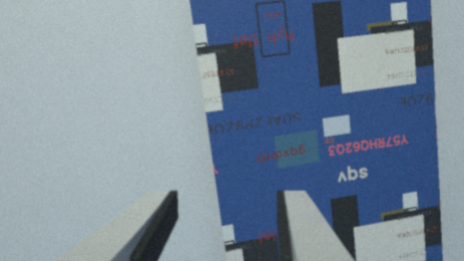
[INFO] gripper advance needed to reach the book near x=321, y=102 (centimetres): 10
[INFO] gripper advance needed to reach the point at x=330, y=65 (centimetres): 10
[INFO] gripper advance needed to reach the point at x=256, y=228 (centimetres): 10
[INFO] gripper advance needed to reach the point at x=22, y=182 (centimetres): 9
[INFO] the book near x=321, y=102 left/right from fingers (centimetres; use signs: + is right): +4
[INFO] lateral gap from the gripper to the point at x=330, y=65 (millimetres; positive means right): +47
